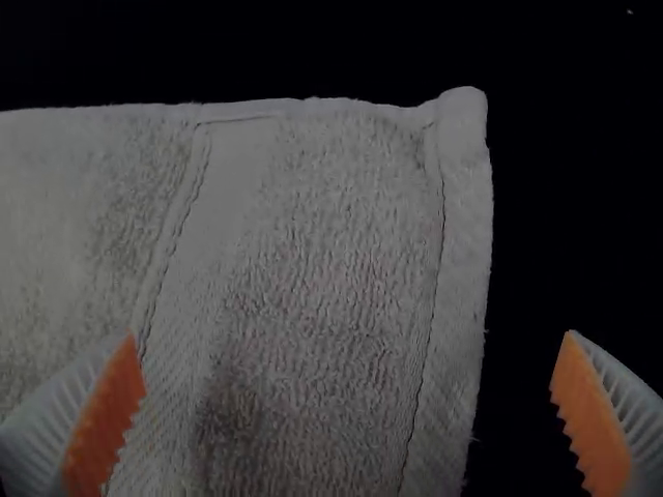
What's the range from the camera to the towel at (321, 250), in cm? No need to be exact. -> Depth: 14 centimeters.
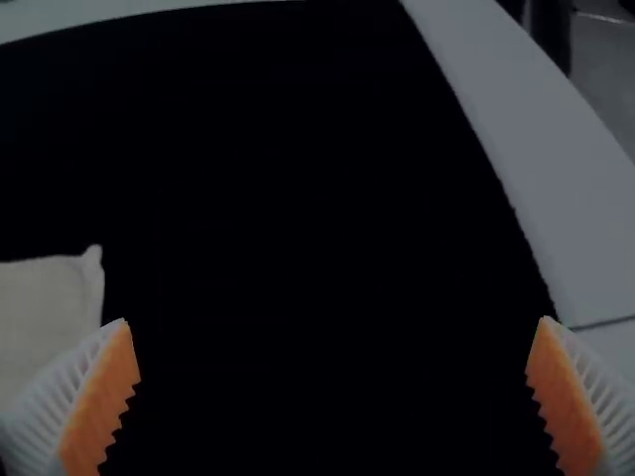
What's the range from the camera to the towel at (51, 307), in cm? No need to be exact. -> Depth: 33 centimeters.
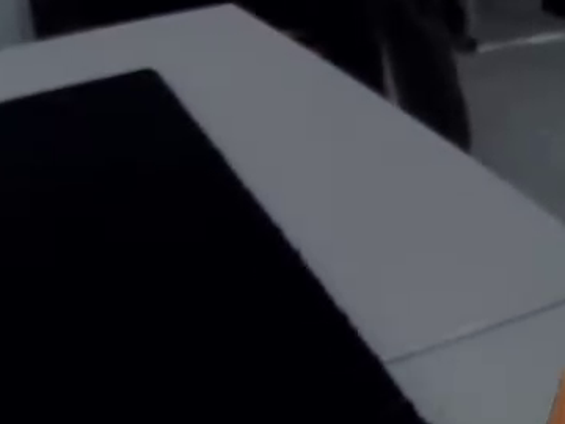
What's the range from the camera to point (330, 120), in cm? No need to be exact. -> Depth: 78 centimeters.
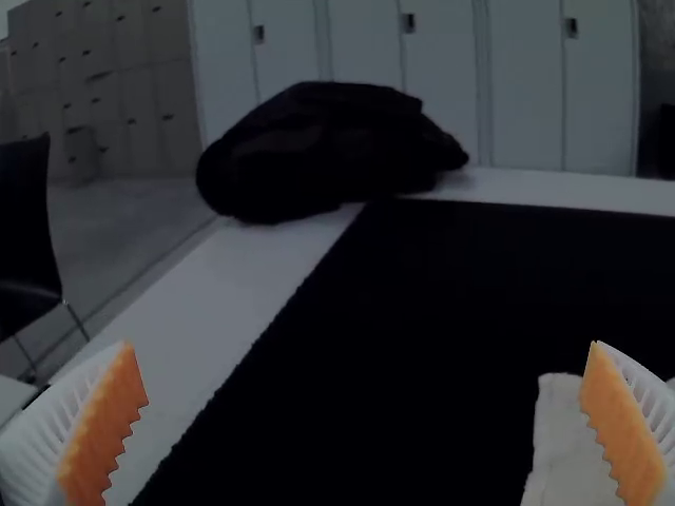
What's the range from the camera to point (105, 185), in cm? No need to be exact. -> Depth: 437 centimeters.
